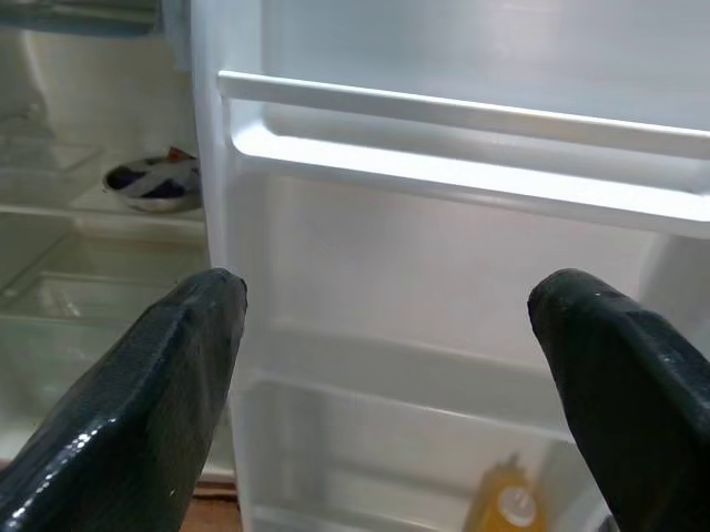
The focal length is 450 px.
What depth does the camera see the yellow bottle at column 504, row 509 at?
48.9 cm.

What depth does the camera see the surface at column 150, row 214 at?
56.0 cm.

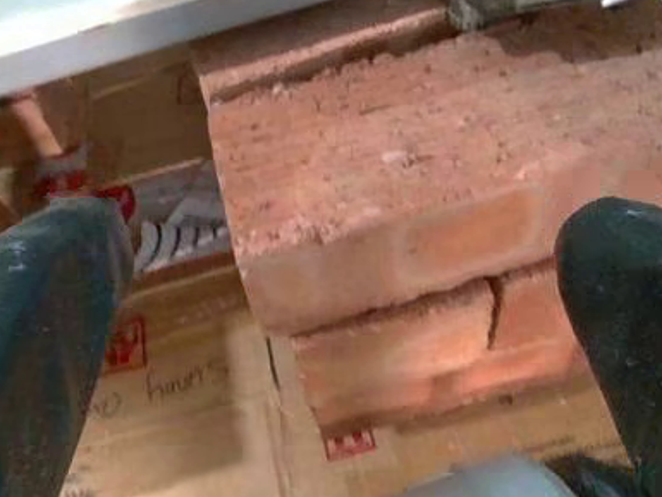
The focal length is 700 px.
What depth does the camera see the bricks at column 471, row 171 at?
26.7 cm.

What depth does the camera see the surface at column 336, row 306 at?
29.6 cm.

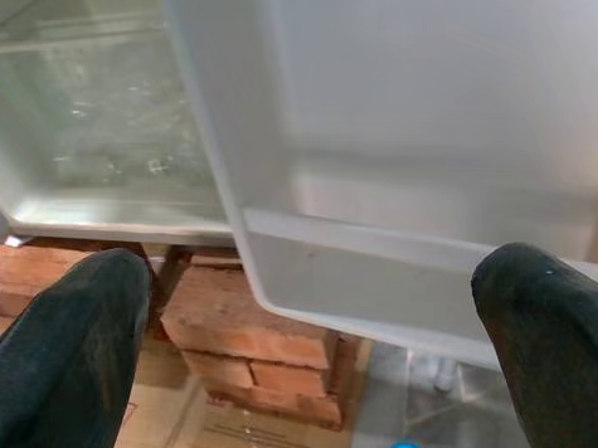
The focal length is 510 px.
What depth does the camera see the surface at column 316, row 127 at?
43.1 cm.

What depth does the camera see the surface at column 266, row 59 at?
39.7 cm.

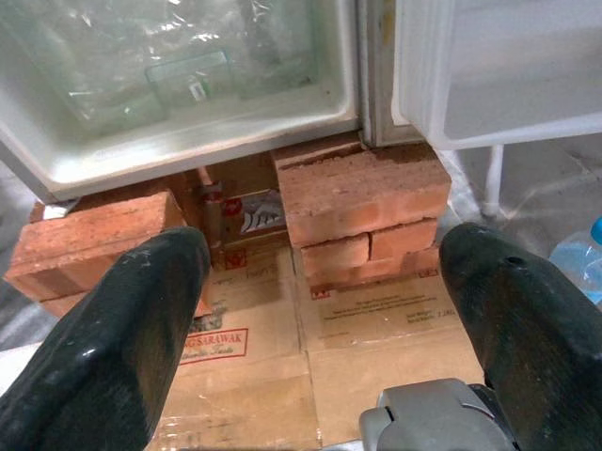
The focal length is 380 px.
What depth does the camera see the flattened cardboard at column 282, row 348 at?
58.3 cm.

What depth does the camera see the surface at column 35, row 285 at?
50.1 cm.

